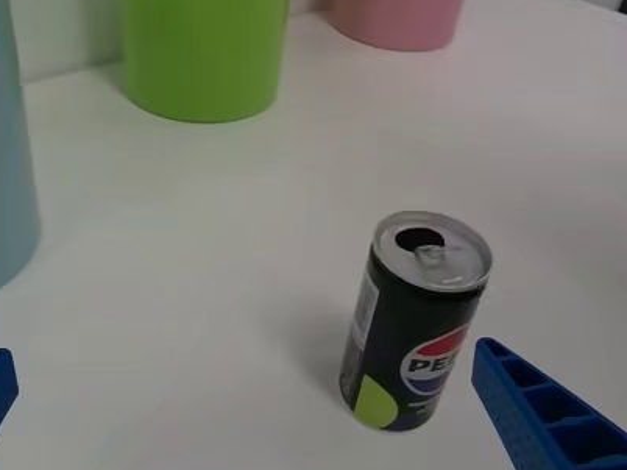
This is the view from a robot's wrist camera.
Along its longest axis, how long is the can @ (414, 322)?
11 cm.

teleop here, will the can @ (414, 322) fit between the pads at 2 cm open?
No.

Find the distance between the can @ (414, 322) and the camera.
26 cm.

